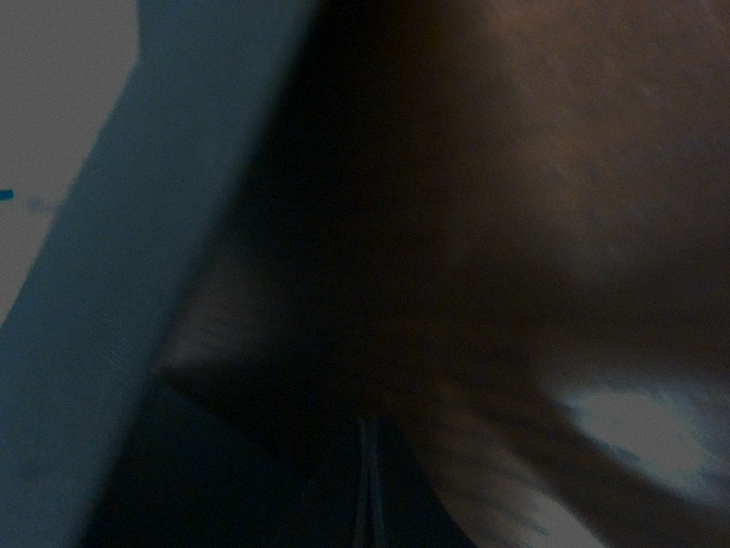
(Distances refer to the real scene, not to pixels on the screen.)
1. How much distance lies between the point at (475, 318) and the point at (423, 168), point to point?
The point at (475, 318) and the point at (423, 168) sit about 3.4 cm from each other.
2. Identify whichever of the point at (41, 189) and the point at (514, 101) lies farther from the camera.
Of the point at (41, 189) and the point at (514, 101), the more distant from the viewpoint is the point at (41, 189).
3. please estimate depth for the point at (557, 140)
The z-distance from the camera to the point at (557, 140) is 8.3 cm.
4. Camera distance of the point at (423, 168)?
The z-distance from the camera to the point at (423, 168) is 10.7 cm.
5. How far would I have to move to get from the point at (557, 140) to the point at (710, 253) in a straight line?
Measured point to point, the point at (557, 140) and the point at (710, 253) are 2.9 cm apart.
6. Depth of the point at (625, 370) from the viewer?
The picture puts the point at (625, 370) at a depth of 7.7 cm.
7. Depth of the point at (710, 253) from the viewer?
From the lens, the point at (710, 253) is about 6.7 cm away.
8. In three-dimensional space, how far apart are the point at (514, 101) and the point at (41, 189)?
From the point at (514, 101) to the point at (41, 189) it is 114.5 cm.
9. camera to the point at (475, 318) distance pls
Along the camera's viewing axis, the point at (475, 318) is 9.9 cm out.
